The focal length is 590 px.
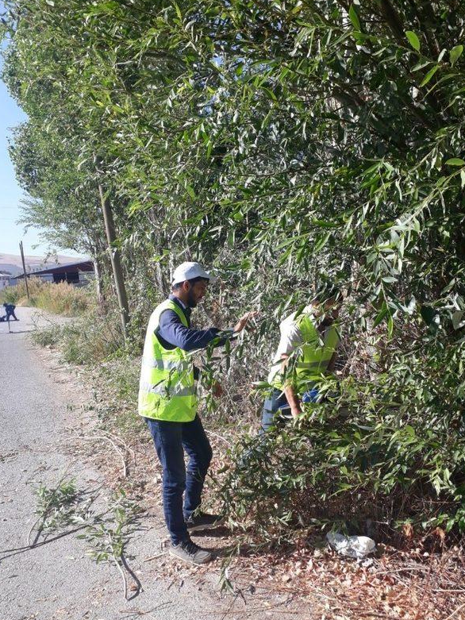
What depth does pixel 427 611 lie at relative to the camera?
3.35 metres

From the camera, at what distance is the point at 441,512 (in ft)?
12.3

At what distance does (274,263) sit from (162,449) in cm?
161

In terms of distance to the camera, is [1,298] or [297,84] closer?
[297,84]

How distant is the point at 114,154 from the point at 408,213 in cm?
331

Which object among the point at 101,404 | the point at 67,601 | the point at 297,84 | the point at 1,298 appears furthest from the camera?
the point at 1,298

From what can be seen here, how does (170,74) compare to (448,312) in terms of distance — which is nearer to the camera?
(448,312)

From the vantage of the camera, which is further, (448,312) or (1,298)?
(1,298)

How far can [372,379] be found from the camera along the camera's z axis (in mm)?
3833

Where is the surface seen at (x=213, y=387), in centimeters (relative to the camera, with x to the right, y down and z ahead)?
(-12, 51, 387)

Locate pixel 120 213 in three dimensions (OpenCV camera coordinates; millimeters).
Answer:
(-2181, -1880, 11424)

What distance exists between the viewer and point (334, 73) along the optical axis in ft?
10.2

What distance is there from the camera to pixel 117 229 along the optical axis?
476 inches

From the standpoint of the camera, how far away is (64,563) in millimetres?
4343

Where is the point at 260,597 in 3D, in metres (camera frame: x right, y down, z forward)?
(0.18, 1.83, 3.73)

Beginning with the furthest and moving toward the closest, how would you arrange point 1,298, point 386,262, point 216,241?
point 1,298 > point 216,241 > point 386,262

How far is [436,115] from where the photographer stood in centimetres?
308

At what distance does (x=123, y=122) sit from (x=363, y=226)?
8.19 feet

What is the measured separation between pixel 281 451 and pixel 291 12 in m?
2.86

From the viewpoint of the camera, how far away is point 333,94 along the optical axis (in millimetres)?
3246

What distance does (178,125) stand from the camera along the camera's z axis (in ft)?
13.9

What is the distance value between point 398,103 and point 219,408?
4.40m

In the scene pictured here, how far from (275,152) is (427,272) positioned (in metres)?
1.38
